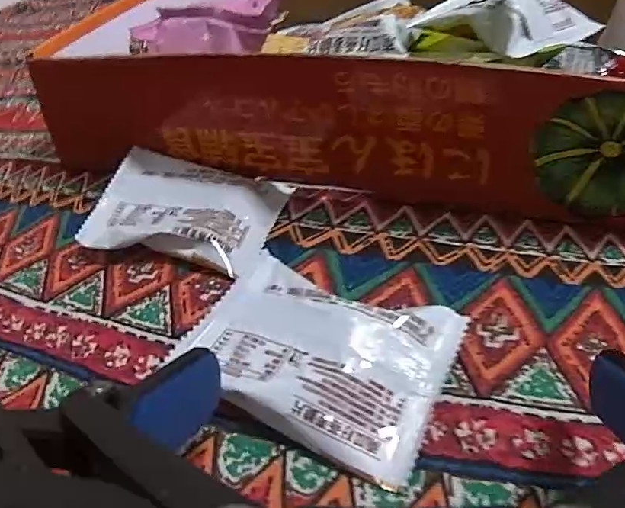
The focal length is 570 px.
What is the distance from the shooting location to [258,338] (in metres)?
0.170

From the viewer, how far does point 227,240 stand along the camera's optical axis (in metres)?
0.225

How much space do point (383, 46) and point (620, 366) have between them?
0.196 meters

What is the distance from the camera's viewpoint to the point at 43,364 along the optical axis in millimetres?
196

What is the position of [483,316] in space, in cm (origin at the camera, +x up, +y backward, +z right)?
(-2.2, -18.9, 5.9)

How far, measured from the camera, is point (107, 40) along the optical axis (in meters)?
0.316

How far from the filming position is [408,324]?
6.41 inches

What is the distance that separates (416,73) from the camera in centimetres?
19.6

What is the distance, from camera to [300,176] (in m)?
0.252

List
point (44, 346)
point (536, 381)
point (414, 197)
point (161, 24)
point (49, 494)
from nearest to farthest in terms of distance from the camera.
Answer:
point (49, 494), point (536, 381), point (44, 346), point (414, 197), point (161, 24)

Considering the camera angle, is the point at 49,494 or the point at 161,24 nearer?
the point at 49,494

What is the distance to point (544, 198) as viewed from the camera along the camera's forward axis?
0.214 meters

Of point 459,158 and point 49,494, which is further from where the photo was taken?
point 459,158

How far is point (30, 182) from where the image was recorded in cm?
30.2

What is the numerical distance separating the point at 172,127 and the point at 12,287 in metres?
0.105

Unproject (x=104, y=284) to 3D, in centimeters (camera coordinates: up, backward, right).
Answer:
(-1.3, -22.7, -8.8)

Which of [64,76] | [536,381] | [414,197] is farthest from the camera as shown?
[64,76]

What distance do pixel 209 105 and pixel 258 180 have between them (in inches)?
1.67

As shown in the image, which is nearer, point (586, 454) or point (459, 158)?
point (586, 454)

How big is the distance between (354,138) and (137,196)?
0.335 feet

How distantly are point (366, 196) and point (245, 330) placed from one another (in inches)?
3.97

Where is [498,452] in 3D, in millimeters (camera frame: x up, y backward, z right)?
(-57, -148, 51)

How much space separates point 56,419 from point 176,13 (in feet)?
0.856
